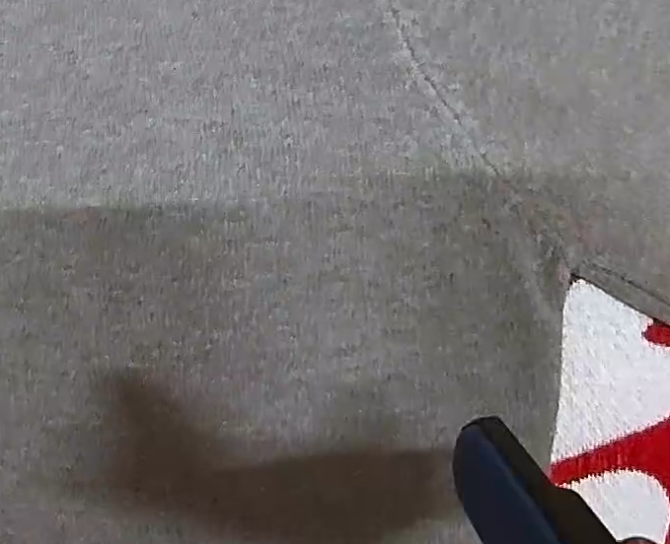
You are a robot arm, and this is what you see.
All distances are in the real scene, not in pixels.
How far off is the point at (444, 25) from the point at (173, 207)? approx 4.3 in
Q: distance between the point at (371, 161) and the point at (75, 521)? It's about 5.7 in.
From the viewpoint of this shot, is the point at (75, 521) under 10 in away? yes
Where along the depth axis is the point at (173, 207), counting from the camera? Approximately 7.0 in.
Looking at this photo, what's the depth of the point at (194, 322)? Depth: 6.9 in.
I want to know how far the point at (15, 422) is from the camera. About 6.5 in from the camera.
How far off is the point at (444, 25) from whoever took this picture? The point at (444, 25) sits about 7.6 in away.
